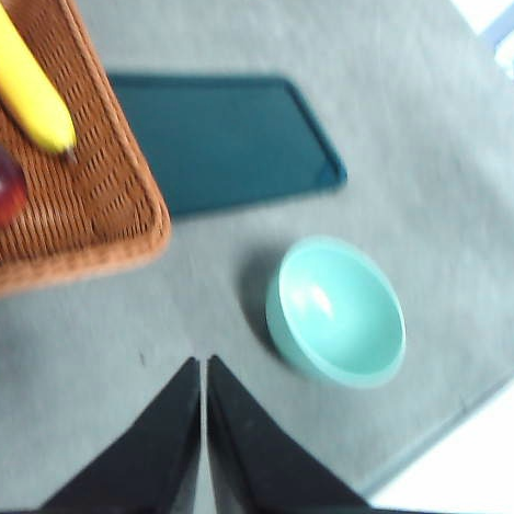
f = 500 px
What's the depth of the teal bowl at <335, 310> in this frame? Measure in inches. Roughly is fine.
18in
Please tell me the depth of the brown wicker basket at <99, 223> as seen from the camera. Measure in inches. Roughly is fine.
15in
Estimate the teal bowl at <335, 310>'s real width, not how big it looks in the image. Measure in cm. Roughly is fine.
12cm
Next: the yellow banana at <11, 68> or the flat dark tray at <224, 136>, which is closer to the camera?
the yellow banana
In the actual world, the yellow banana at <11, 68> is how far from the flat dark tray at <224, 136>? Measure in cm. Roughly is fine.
21cm
